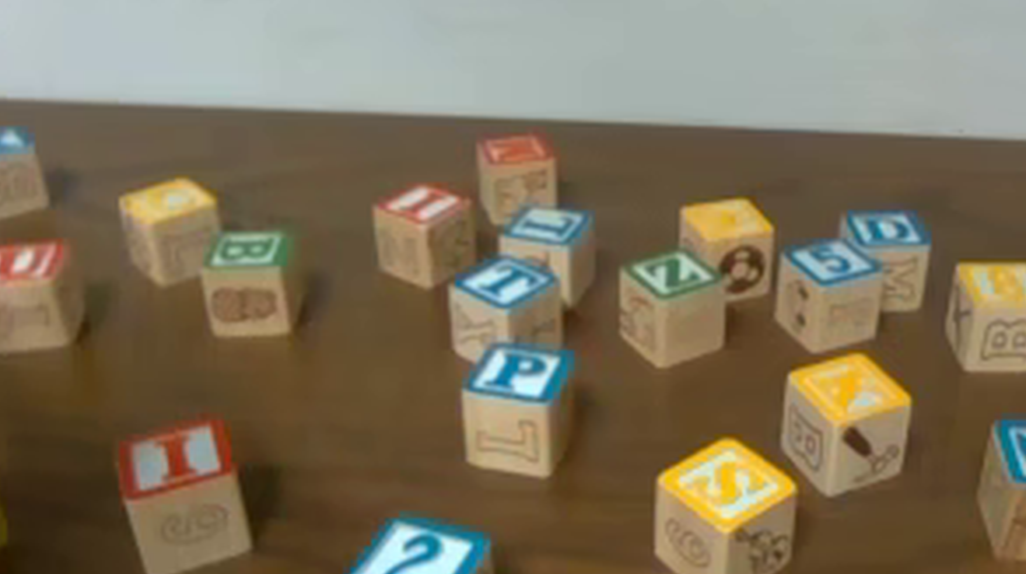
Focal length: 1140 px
Input: Turning the photo upside down by flipping it top to bottom, on which side would the yellow-faced cube at (x=723, y=495) appear, right or left?
Output: Right.
Input: To tow the yellow-faced cube at (x=723, y=495) further from the centre of the photo, which side of it should the rope be tied to, left or right?
Output: Right.
